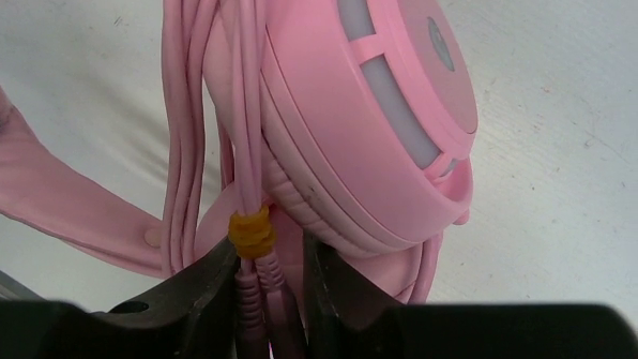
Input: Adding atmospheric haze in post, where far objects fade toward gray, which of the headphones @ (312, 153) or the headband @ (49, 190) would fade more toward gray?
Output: the headband
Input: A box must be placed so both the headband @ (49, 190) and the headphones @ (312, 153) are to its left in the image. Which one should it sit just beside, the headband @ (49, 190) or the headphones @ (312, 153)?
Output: the headphones
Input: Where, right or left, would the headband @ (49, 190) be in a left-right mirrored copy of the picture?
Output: right
